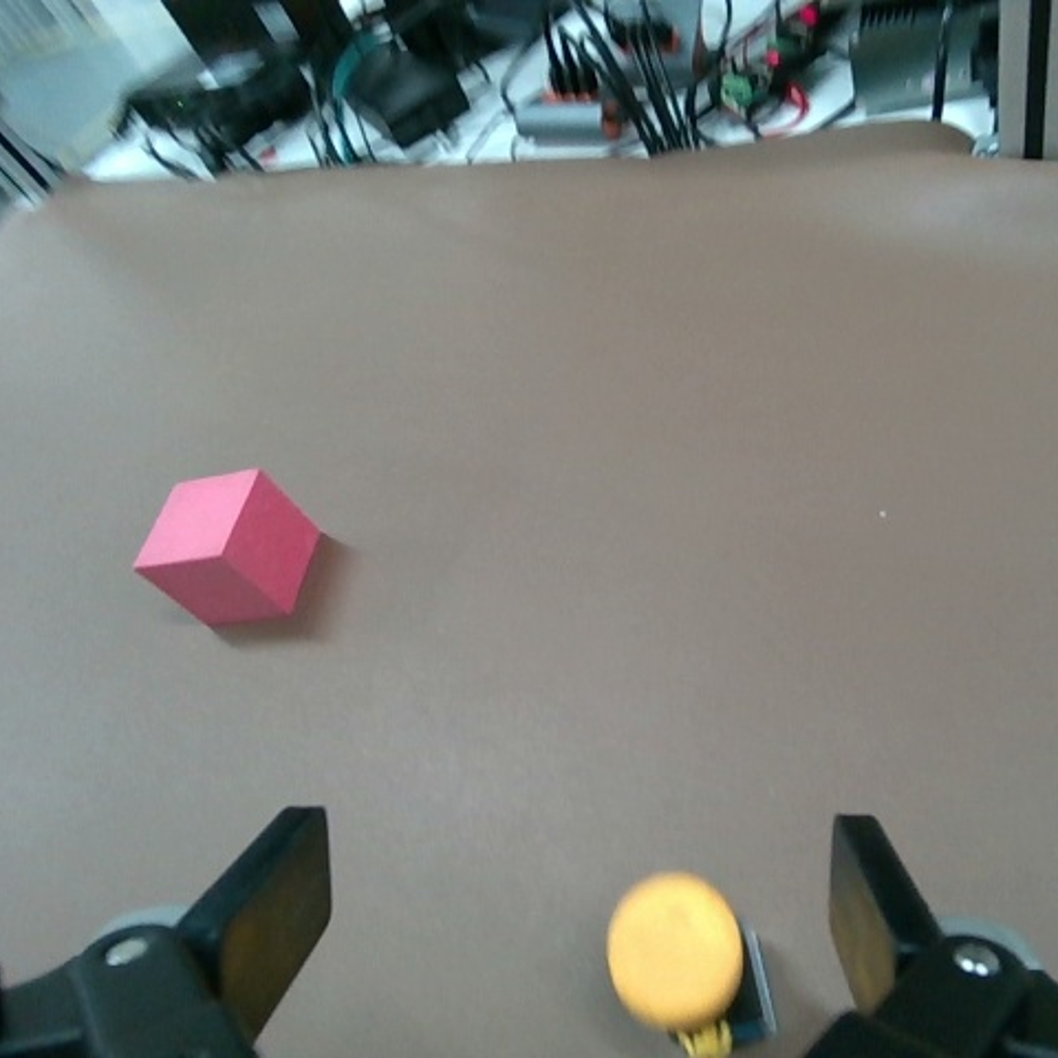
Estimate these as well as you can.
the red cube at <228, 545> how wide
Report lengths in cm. 8.5 centimeters
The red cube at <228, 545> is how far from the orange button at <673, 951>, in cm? 31.5 centimeters
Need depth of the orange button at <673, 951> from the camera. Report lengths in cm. 23.4 centimeters
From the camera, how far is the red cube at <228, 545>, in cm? 43.3 centimeters
